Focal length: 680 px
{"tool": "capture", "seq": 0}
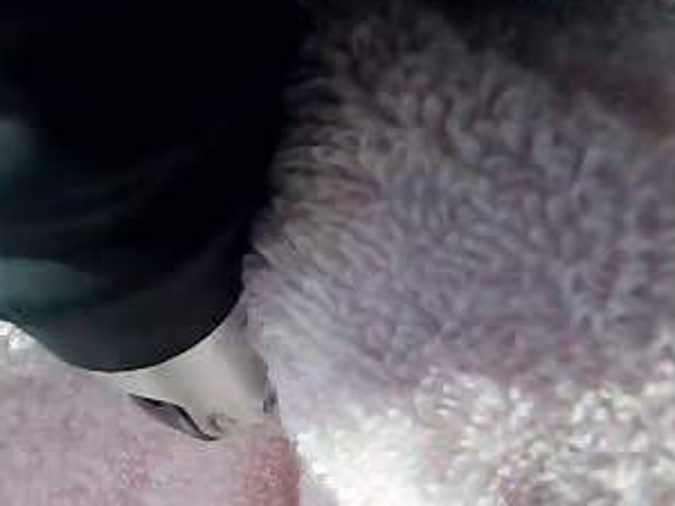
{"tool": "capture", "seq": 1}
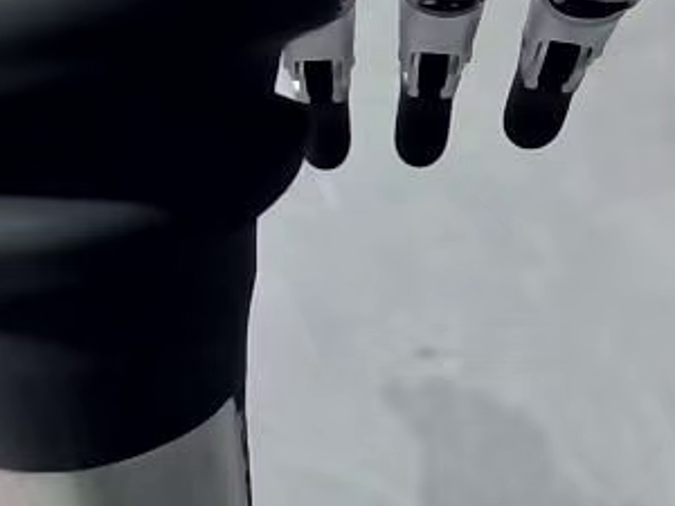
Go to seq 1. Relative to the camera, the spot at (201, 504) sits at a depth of 72 millimeters.
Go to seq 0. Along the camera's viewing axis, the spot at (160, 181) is 64 millimeters out.
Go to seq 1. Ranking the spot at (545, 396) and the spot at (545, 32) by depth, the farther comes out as the spot at (545, 396).
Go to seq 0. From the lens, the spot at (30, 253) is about 69 millimeters away.
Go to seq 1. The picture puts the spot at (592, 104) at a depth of 494 millimeters.
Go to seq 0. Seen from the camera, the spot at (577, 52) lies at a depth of 85 millimeters.
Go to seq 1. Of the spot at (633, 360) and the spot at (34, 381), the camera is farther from the spot at (633, 360).
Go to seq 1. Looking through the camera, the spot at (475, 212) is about 417 millimeters away.
